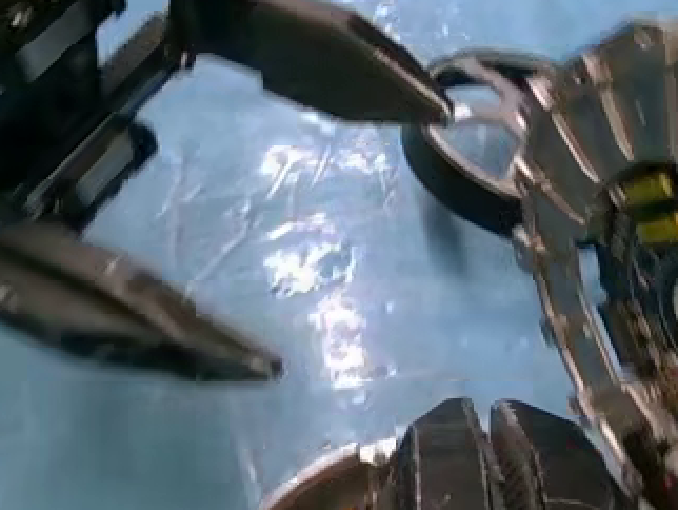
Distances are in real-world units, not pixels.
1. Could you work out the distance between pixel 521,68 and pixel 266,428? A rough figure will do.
Somewhere around 15 cm.
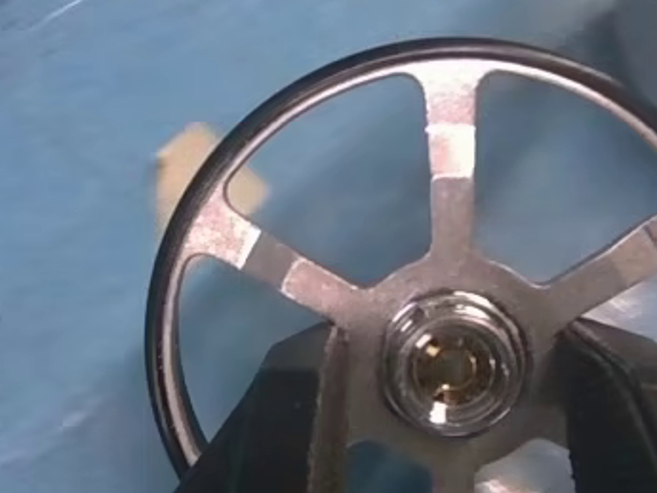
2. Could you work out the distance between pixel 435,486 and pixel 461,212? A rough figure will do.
Somewhere around 4 cm.
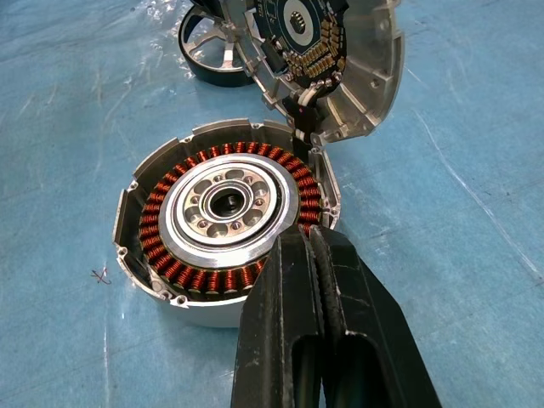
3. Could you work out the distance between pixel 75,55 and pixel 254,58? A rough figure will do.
Somewhere around 25 cm.
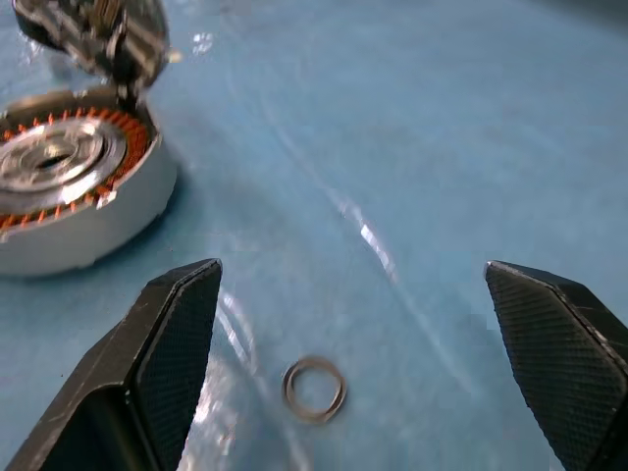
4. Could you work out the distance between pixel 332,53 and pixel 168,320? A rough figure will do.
Somewhere around 26 cm.
